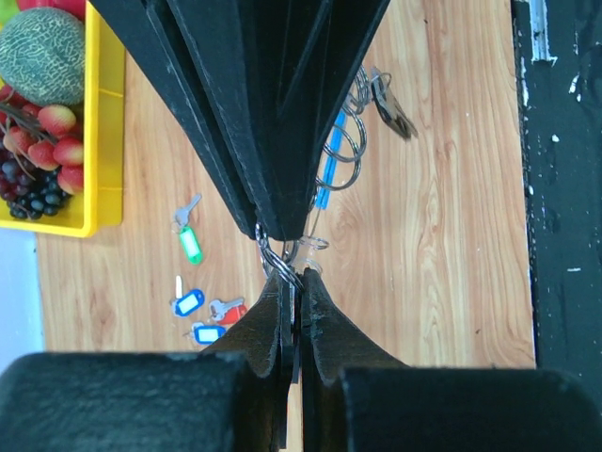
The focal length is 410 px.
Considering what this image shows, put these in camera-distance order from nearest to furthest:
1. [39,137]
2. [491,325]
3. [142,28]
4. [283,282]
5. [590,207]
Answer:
[142,28] → [283,282] → [590,207] → [491,325] → [39,137]

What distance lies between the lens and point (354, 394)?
0.106 ft

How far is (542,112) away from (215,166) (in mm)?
322

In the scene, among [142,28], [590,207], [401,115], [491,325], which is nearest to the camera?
[142,28]

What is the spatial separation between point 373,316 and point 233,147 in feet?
1.098

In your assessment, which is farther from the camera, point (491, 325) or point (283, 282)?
point (491, 325)

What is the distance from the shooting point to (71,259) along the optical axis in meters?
0.619

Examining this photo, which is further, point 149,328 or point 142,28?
point 149,328

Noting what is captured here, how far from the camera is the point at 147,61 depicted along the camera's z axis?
9.2 centimetres

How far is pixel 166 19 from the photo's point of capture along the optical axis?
0.083 metres

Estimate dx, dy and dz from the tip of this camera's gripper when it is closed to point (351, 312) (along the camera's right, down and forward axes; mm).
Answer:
(52, 68, 262)

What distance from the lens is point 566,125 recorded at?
32.1cm

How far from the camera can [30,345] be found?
2.186 ft

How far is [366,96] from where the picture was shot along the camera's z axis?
15.11 inches

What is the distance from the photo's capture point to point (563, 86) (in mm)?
322

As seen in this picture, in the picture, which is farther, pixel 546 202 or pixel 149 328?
pixel 149 328

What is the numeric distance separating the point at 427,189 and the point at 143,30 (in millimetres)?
324

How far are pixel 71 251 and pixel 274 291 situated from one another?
60.9cm

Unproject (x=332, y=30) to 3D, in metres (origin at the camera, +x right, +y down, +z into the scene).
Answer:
(0.009, -0.053, 0.111)

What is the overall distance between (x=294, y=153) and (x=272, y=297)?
0.039m

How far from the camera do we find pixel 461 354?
36.5cm

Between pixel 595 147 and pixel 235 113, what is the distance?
332mm

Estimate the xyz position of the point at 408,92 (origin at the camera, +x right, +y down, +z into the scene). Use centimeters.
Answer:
(10.0, -12.4, 37.9)

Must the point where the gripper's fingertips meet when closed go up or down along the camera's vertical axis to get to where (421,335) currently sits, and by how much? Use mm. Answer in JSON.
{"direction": "down", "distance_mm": 84}

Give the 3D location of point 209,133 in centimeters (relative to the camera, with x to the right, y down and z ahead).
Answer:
(-2.2, -2.2, 9.9)

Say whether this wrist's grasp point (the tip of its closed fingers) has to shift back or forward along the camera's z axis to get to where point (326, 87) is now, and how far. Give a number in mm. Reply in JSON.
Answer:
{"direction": "back", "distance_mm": 34}

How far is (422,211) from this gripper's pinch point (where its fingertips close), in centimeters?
25.6
